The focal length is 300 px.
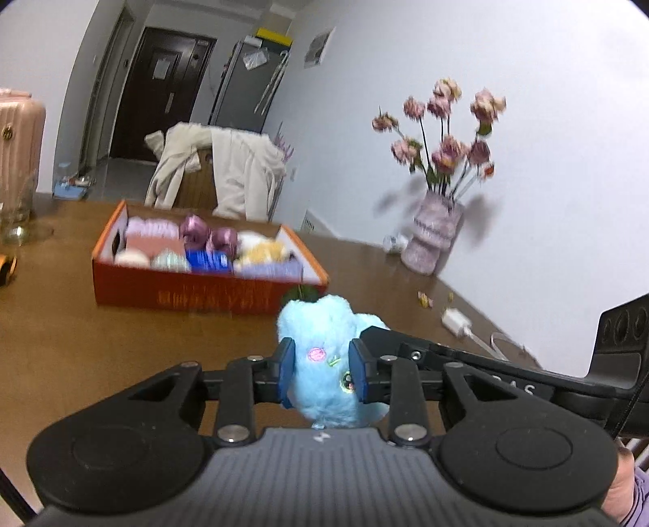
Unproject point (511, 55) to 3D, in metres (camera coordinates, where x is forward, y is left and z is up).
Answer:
(0.649, -0.606, 0.694)

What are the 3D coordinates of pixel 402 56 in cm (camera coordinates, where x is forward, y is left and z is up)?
(112.1, -36.6, 99.4)

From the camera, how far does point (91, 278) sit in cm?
34.5

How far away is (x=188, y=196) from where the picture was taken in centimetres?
111.5

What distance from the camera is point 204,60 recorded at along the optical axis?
3449 millimetres

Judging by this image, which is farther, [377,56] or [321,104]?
[321,104]

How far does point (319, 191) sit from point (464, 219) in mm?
983

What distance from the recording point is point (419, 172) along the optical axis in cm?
103.5

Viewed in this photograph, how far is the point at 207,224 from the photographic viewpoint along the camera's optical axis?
54.4 cm

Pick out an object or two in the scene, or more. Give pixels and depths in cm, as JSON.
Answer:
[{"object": "vase", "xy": [432, 239], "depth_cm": 83.1}, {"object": "orange box", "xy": [203, 290], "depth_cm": 36.2}, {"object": "white charger", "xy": [456, 320], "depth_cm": 59.5}, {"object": "blue plush toy", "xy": [325, 365], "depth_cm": 13.6}, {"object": "brown wooden worktop", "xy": [81, 344], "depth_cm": 24.9}]

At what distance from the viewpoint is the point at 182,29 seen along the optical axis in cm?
302.1

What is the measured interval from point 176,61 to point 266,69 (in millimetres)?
2056

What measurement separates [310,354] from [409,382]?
6.5cm

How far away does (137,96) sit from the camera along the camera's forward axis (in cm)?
331.2

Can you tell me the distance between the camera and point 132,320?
12.60 inches

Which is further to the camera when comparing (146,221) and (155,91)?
(155,91)

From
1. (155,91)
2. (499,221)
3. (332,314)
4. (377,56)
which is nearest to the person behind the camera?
(332,314)

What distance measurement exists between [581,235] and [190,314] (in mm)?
825
